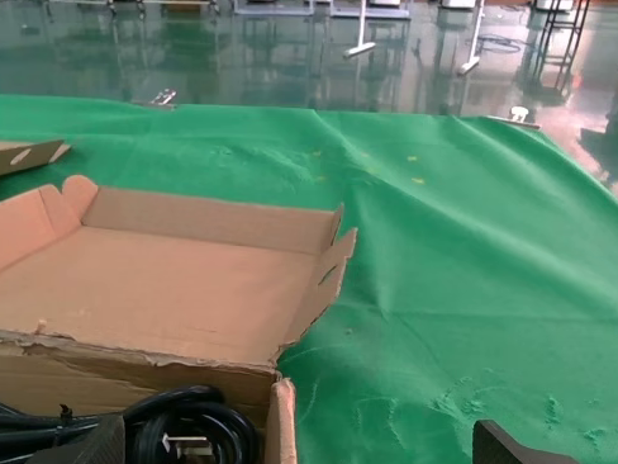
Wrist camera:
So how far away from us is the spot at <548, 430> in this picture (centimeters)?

about 28.5 centimeters

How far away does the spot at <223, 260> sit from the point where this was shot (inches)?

about 15.5 inches

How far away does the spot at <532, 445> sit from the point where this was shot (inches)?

about 10.9 inches

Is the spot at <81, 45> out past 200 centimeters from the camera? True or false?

true

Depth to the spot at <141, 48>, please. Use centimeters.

about 376.2 centimeters

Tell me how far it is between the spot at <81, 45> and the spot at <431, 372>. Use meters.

about 4.314 meters

